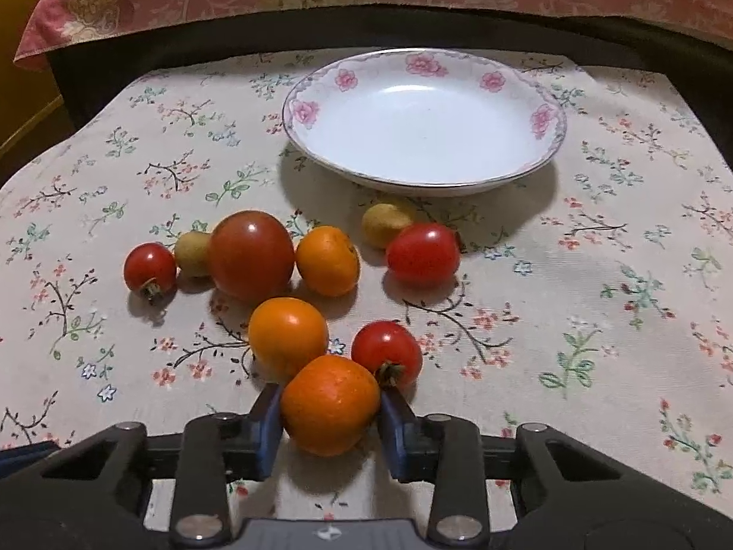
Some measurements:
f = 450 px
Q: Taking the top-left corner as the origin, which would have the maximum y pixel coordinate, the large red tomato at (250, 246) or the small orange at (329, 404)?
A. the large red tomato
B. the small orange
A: B. the small orange
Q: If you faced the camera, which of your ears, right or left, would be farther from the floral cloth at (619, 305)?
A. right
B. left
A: A. right
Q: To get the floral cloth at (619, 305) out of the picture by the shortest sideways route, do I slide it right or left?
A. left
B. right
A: B. right
